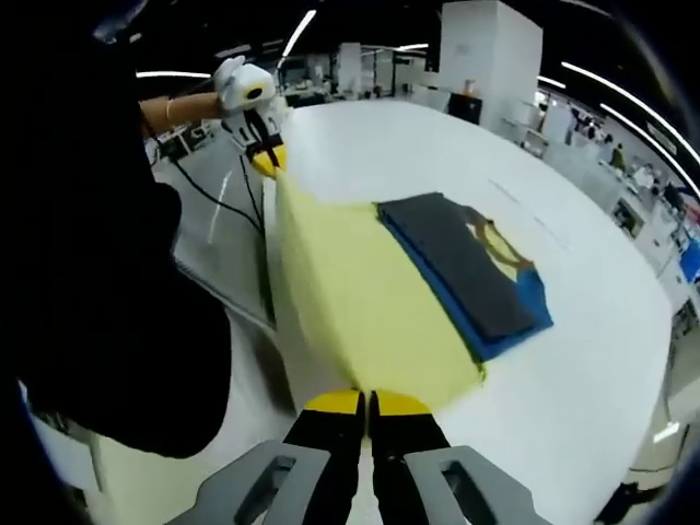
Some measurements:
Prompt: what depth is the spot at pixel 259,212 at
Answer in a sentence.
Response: From where the picture was taken, the spot at pixel 259,212 is about 17.3 inches away.

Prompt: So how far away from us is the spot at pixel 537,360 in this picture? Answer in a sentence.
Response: Relative to the camera, the spot at pixel 537,360 sits at a depth of 9.0 inches.

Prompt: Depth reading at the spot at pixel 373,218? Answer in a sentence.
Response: Looking through the camera, the spot at pixel 373,218 is about 15.4 inches away.

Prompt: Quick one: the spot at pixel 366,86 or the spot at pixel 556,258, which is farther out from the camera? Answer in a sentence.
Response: Looking at the spot at pixel 556,258 and the spot at pixel 366,86, the one further back is the spot at pixel 366,86.

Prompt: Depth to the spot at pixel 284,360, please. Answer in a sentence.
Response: The spot at pixel 284,360 is at a depth of 9.9 inches.

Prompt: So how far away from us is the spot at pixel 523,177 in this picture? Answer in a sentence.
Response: Along the camera's viewing axis, the spot at pixel 523,177 is 22.3 inches out.

